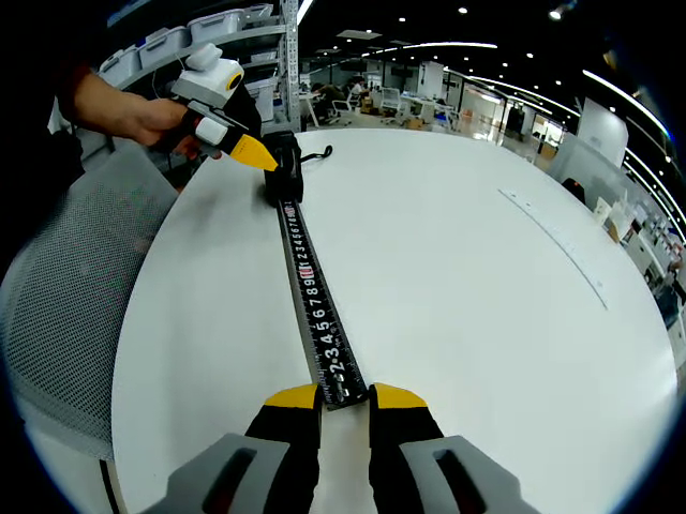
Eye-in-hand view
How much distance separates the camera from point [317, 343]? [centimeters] 13.1 cm
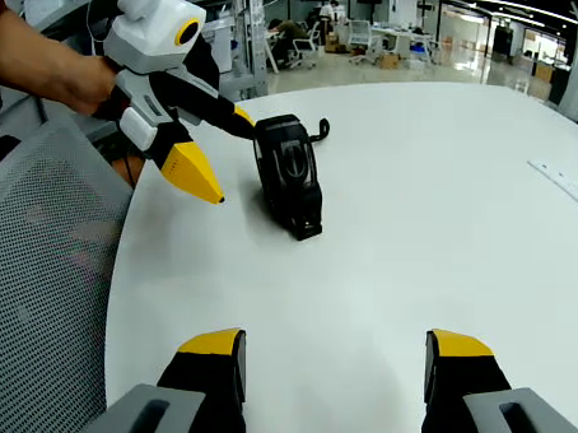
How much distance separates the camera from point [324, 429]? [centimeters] 11.7 cm
